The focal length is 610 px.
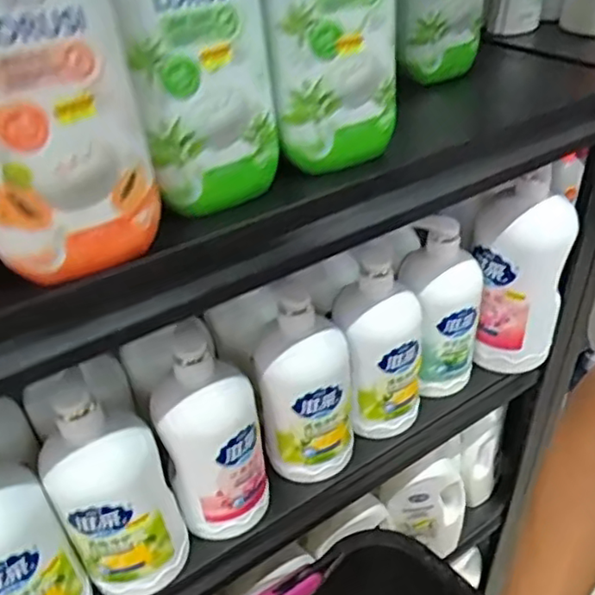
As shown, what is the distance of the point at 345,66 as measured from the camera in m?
0.44

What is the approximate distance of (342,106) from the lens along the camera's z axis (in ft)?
1.50

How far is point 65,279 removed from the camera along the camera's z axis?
370 millimetres

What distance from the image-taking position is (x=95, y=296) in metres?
0.38

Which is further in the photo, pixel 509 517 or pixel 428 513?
pixel 509 517

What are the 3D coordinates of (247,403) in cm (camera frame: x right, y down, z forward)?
(-4.5, 9.7, 55.2)

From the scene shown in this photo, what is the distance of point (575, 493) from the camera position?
1.479ft

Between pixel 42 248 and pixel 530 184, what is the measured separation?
1.662ft

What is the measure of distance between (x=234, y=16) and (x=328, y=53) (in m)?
0.07

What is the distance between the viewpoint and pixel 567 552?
0.45 metres

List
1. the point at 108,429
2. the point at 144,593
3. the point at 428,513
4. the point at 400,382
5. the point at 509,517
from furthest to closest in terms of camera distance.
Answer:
the point at 509,517 → the point at 428,513 → the point at 400,382 → the point at 144,593 → the point at 108,429

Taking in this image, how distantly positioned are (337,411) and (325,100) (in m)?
0.30

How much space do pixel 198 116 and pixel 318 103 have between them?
96 millimetres

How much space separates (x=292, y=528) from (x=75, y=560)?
0.726 feet

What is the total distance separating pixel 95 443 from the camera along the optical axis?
48.6 centimetres

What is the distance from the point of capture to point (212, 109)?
40.6 cm

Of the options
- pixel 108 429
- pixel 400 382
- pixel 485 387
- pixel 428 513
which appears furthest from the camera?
pixel 428 513

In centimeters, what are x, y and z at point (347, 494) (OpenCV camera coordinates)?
(5.7, 22.2, 67.4)

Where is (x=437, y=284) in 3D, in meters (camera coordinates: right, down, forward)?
(0.152, -0.014, 0.666)

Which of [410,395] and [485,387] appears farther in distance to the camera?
[485,387]

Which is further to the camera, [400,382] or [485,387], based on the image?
[485,387]

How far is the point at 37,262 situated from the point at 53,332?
0.150 ft

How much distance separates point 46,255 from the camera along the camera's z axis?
0.36 metres
